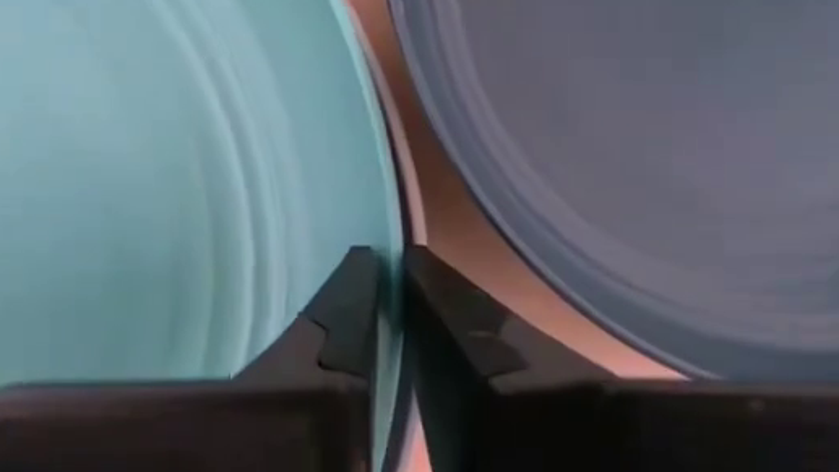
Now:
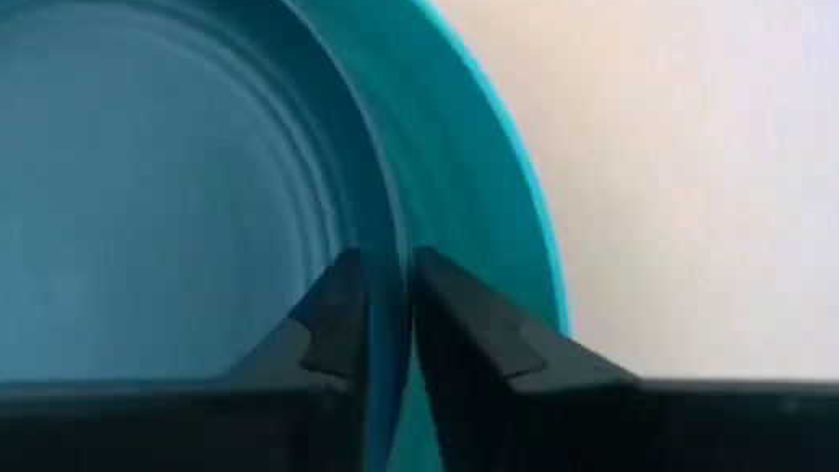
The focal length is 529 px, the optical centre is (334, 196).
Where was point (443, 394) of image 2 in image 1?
on the gripper
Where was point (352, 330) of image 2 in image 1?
on the gripper
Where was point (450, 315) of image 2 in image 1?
on the gripper
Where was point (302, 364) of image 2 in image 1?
on the gripper
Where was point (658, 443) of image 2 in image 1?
on the gripper
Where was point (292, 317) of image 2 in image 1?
on the gripper
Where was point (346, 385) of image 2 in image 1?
on the gripper
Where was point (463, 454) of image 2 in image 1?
on the gripper
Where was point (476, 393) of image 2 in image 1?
on the gripper
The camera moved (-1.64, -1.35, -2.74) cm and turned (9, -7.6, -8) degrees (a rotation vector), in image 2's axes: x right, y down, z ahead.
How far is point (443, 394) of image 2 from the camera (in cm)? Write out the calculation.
Same point in image 1: it moves with the camera, so can't triangulate
Estimated depth ≈ 8.3 cm
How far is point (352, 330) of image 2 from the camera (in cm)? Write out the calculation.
Same point in image 1: it moves with the camera, so can't triangulate
Estimated depth ≈ 7.1 cm
